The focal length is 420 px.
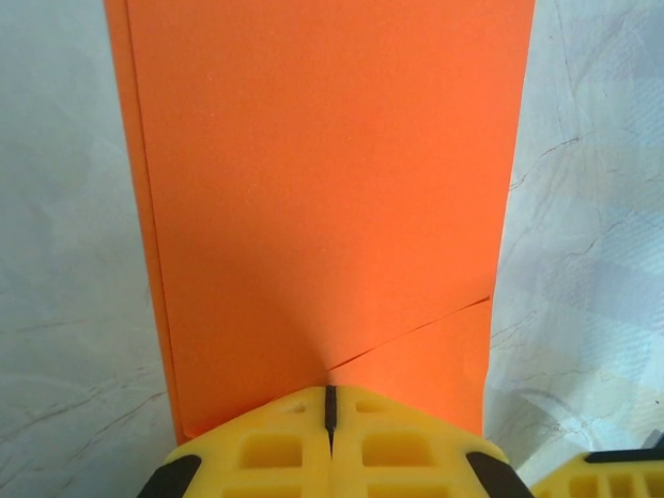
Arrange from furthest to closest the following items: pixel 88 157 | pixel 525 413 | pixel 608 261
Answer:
pixel 608 261
pixel 525 413
pixel 88 157

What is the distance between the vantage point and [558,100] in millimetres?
130

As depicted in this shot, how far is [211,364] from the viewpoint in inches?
2.89

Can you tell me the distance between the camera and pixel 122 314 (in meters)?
0.06

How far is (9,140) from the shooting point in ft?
0.16

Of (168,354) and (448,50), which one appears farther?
(448,50)

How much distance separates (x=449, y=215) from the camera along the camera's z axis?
0.354 ft

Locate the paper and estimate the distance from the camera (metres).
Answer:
(323, 173), 0.079 metres

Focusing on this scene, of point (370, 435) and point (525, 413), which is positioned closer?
point (370, 435)

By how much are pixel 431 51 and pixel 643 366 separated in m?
0.31

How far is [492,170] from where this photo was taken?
115mm

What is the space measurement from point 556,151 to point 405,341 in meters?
0.08

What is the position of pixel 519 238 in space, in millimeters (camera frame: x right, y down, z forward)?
(60, -3, 134)

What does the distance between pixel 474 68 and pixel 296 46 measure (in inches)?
2.03

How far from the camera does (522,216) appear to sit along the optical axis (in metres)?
0.13

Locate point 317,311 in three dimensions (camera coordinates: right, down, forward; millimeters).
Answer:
(-3, 13, 87)

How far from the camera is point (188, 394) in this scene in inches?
2.83

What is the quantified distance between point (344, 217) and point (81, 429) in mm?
57
